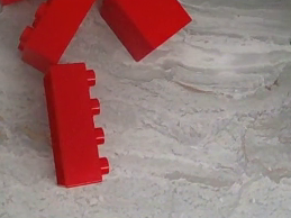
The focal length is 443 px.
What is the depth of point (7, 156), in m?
0.244
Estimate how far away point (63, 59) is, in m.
0.265
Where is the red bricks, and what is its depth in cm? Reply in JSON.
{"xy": [62, 11], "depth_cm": 23.8}
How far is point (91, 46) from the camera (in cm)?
27.1
